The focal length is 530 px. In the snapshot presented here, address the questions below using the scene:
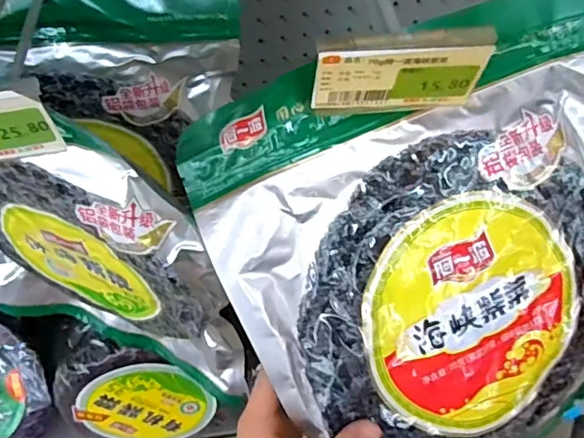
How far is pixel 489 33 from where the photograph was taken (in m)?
0.243

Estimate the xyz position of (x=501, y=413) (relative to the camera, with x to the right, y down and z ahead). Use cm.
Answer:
(12.8, 11.9, 33.8)

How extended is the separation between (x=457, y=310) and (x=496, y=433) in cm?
8.8

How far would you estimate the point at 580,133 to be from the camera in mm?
342

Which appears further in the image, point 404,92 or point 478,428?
point 478,428

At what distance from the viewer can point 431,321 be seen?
0.313m

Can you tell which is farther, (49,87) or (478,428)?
(49,87)

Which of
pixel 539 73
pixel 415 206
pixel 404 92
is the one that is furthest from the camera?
pixel 539 73

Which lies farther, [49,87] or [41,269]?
[41,269]

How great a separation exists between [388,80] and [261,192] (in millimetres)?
84

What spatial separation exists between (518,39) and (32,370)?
2.064 ft

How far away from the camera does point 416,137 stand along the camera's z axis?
0.299 m

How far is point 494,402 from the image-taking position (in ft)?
1.103

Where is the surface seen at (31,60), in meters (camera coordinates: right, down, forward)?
(-0.194, -0.118, 0.385)

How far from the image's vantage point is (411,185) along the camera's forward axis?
299 mm

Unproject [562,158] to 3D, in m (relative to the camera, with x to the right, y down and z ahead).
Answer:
(0.161, -0.037, 0.329)

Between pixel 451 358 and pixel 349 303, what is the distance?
2.86 inches

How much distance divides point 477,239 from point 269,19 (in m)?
0.483

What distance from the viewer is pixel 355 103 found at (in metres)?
0.274

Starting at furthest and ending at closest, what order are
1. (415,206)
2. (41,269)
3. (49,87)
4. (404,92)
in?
(41,269) > (49,87) > (415,206) > (404,92)

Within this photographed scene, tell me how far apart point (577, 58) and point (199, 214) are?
25.7cm

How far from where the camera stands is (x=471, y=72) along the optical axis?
0.854 ft

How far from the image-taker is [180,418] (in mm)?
637
